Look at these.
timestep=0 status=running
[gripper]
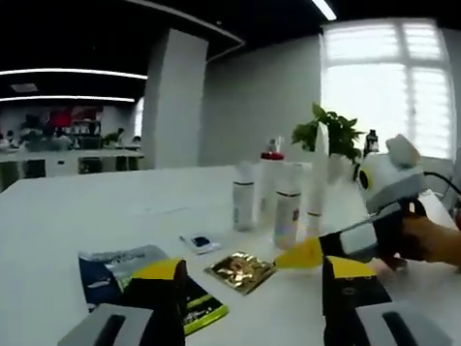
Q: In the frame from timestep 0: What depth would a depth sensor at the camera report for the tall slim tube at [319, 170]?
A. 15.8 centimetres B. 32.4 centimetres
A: B.
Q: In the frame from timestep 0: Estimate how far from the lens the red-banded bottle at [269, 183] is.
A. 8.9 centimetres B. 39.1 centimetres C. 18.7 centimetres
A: B.
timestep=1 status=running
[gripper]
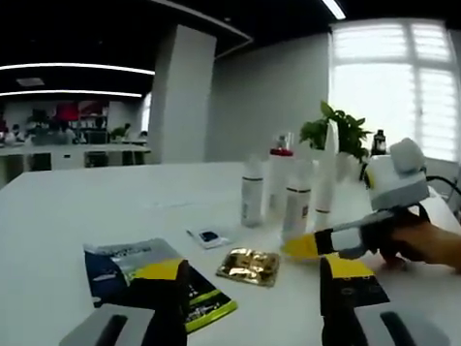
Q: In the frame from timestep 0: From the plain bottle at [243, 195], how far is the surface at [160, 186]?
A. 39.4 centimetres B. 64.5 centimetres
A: A.
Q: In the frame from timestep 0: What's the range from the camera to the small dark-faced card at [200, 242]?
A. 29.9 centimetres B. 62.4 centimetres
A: A.
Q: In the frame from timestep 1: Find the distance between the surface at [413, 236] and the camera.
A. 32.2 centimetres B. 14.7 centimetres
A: B.
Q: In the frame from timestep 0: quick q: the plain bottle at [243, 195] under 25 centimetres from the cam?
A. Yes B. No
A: B.
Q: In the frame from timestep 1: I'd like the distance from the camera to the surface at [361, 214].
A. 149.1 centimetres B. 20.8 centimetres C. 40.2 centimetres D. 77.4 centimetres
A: C.
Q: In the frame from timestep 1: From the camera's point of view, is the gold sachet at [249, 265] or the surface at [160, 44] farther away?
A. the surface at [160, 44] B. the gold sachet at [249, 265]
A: A.
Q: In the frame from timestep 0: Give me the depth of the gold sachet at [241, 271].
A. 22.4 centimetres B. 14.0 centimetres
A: A.
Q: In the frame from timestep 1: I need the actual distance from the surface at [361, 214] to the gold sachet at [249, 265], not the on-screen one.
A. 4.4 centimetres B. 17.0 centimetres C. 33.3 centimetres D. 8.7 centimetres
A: C.
